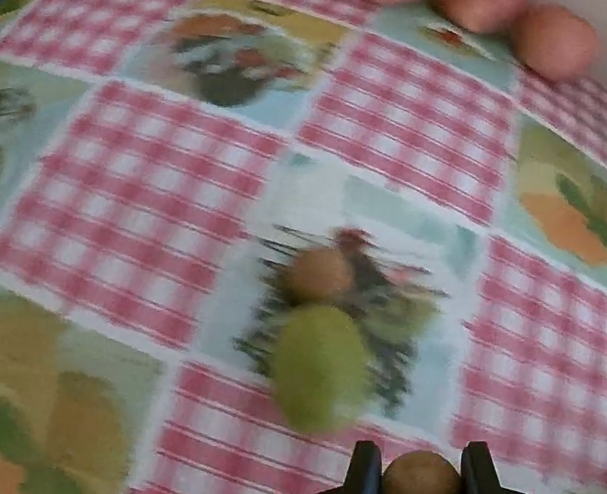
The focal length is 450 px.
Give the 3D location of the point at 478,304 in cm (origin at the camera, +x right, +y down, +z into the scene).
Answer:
(9.0, 2.8, 21.8)

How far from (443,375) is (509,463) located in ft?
0.18

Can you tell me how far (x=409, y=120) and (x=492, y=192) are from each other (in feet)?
0.22

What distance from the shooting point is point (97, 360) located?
7.00 inches

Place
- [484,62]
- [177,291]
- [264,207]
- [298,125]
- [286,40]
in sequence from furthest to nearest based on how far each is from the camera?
[484,62]
[286,40]
[298,125]
[264,207]
[177,291]

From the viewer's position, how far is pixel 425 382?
7.69 inches

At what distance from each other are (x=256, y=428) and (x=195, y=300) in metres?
0.06

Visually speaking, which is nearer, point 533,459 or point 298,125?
point 533,459

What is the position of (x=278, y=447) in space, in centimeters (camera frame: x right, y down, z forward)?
(-1.3, 8.1, 17.3)

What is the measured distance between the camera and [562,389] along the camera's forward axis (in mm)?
204

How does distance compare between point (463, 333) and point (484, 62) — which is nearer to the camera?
point (463, 333)

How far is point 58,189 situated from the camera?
0.687 ft

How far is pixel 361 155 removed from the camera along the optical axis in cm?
24.5

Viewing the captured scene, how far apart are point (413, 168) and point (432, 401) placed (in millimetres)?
129

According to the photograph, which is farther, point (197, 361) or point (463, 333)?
point (463, 333)

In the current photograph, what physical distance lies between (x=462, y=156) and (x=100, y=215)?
0.671 ft

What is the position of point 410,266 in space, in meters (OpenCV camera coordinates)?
(0.054, 0.010, 0.221)

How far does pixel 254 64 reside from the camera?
26.3 cm

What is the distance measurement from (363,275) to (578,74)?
0.891ft

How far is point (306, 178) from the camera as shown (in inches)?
9.18

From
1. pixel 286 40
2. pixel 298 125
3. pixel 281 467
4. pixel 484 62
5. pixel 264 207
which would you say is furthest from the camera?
pixel 484 62

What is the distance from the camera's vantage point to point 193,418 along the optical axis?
0.17 m

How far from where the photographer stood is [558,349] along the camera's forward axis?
8.42 inches
